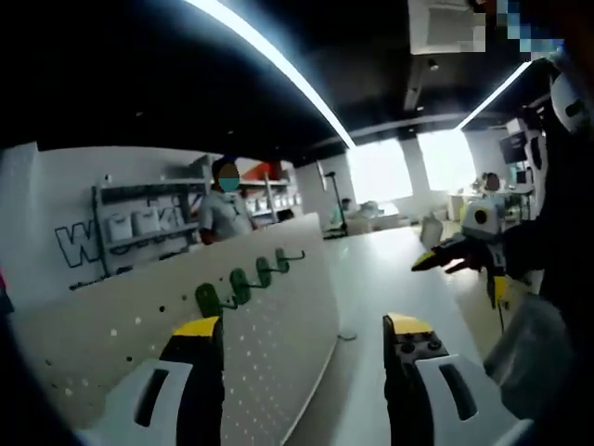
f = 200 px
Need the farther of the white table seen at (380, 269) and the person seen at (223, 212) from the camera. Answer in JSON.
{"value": "person"}
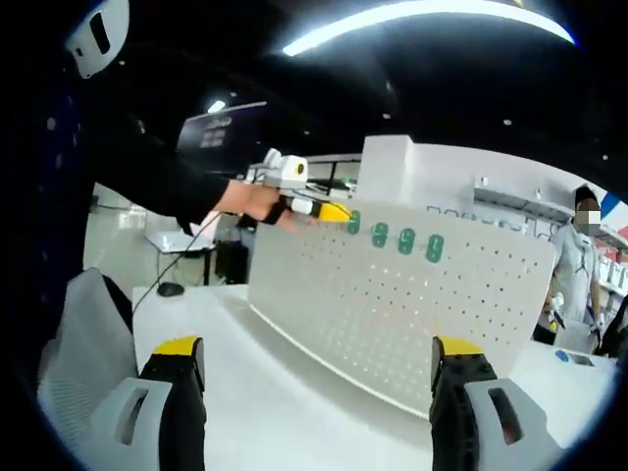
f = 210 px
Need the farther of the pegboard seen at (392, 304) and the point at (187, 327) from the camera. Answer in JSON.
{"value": "point at (187, 327)"}
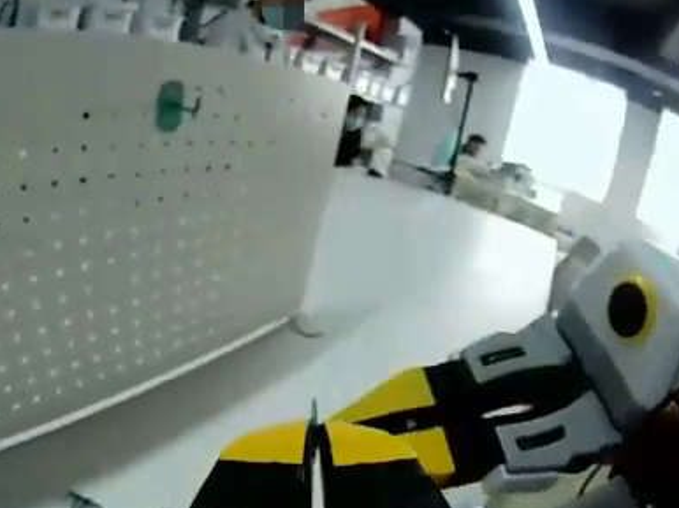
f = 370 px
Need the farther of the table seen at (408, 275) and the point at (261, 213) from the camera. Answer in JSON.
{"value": "table seen at (408, 275)"}
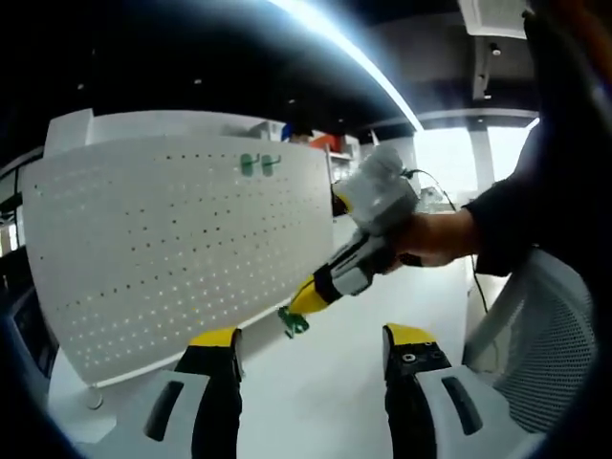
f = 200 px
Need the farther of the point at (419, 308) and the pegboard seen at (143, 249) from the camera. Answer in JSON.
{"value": "point at (419, 308)"}
